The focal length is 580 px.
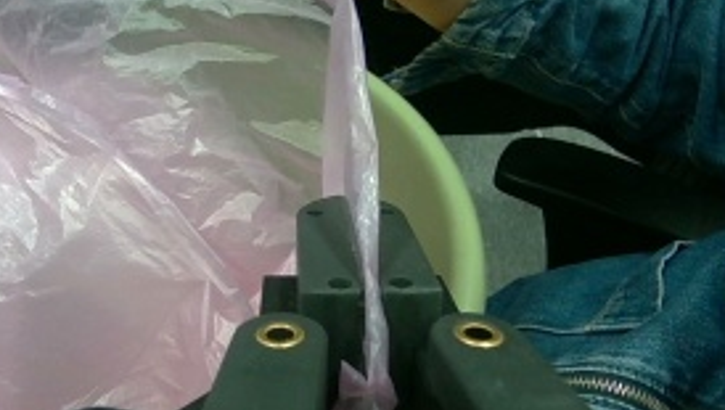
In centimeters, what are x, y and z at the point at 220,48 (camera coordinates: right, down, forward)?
(-4.4, -4.9, 17.8)

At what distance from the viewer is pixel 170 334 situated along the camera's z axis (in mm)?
158

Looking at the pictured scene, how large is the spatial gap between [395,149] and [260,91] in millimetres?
46

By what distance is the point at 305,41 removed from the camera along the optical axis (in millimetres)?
176

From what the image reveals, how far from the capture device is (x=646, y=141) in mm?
395

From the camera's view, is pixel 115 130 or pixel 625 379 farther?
pixel 625 379

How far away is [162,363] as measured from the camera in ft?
0.51

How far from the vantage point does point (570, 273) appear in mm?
370

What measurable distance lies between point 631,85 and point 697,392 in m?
0.18

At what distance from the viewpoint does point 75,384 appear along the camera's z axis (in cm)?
14.7

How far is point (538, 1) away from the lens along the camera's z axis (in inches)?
11.23

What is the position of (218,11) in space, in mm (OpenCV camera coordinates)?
(-44, -59, 175)

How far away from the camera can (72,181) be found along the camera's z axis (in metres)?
0.16

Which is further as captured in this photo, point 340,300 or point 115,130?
point 115,130

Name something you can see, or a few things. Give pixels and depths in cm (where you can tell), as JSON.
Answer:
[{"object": "film", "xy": [67, 186]}, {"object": "denim sleeve", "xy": [665, 51], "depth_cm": 34.2}]

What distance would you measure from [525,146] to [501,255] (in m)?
0.81

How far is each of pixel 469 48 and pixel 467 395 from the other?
0.25 m

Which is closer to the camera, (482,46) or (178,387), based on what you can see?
(178,387)
